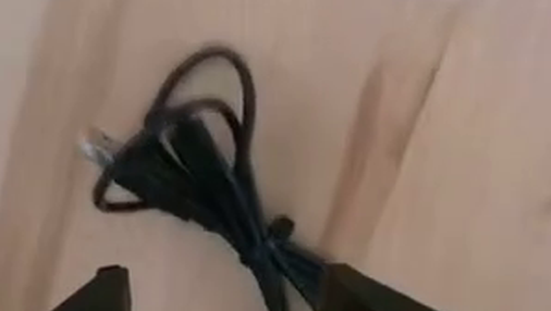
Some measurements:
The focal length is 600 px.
Report the point-to-point distance between the counter seen at column 544, row 121 and the spot at column 324, row 197. (in centimetres)
Answer:
6.8 cm.
Report the point-to-point distance between the spot at column 429, row 226 and the spot at column 180, row 71. (in centimetres)
Answer:
9.3 cm.
Report the point-to-point distance between the spot at column 396, row 202 and the spot at column 411, row 293. (in centimetres)
Answer:
3.0 cm.
Report the point-to-point distance between the spot at column 429, row 121 and the spot at column 263, row 202. (in centimetres)
Answer:
5.6 cm.
Tell me how far into the scene the counter seen at column 544, row 121 sits, measured from the camera. (in centimetres)
Answer:
19.5 cm.
what depth is the spot at column 411, row 293 at
(in centimetres)
Answer:
20.1 cm.
